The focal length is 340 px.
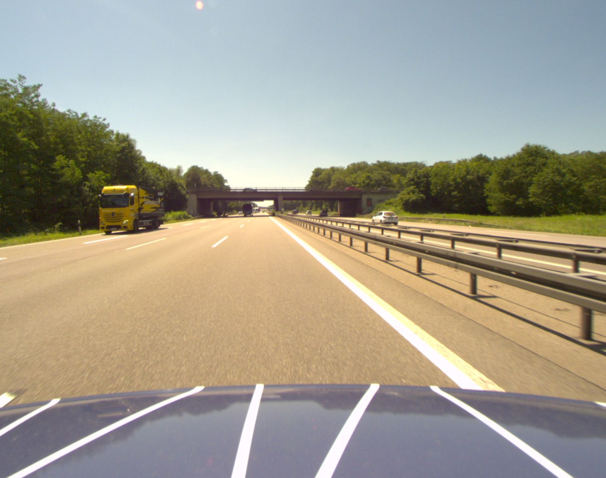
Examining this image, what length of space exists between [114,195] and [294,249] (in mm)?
18876

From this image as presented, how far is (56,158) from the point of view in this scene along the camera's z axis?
27246mm

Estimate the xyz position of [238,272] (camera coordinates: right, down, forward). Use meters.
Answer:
(-1.82, 0.88, 8.96)

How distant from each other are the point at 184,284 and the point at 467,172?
269ft

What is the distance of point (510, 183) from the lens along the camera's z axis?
213ft

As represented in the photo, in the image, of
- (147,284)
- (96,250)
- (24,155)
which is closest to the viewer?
(147,284)

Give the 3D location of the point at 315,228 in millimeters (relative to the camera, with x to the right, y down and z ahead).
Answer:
(583, -789, 23932)

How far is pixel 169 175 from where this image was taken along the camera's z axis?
2780 inches

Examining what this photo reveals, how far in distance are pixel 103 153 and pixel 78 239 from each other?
871 inches

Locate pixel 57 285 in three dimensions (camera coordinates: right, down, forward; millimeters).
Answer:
(-6020, 1138, 7625)

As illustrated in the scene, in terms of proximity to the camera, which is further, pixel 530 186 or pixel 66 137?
pixel 530 186

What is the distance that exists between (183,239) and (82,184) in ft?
64.8

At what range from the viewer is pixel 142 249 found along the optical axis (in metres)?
14.7

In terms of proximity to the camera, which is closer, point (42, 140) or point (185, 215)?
point (42, 140)

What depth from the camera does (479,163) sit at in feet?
278

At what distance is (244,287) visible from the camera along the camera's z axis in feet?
24.2

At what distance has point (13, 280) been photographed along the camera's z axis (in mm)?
8138

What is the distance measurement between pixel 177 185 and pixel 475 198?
64595 mm

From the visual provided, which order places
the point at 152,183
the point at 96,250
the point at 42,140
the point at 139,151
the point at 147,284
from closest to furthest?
the point at 147,284
the point at 96,250
the point at 42,140
the point at 139,151
the point at 152,183

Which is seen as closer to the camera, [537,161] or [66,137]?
[66,137]

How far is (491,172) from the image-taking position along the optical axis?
81554 mm

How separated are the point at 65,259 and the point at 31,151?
25.2m

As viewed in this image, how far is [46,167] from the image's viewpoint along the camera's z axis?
30.5 m
